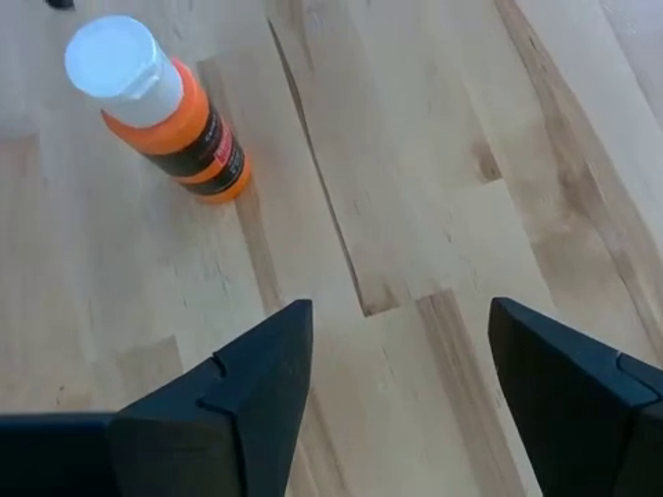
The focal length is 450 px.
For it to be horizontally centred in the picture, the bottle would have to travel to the right.
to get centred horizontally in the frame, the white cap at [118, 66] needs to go right.
